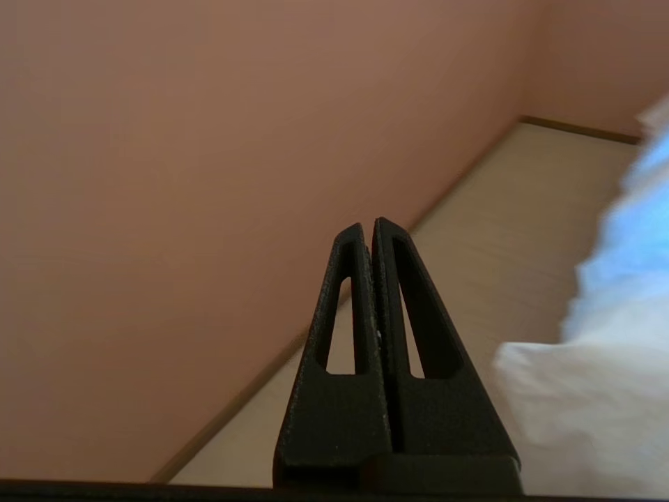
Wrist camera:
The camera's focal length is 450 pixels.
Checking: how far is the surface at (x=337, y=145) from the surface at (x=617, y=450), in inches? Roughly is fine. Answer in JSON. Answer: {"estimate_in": 33}
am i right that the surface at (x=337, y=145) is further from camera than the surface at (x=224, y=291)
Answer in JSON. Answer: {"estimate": true}
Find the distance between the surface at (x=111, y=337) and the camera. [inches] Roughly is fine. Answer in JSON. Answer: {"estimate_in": 29}
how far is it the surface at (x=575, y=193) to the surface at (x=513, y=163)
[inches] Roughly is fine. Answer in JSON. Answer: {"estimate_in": 14}
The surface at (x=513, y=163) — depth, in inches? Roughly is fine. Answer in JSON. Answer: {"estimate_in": 89}
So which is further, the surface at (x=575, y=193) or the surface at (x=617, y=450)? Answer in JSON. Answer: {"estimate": "surface at (x=575, y=193)"}
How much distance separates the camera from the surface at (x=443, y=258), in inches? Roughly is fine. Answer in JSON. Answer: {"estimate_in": 64}
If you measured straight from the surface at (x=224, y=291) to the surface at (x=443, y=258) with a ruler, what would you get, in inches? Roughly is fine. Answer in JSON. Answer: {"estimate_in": 37}
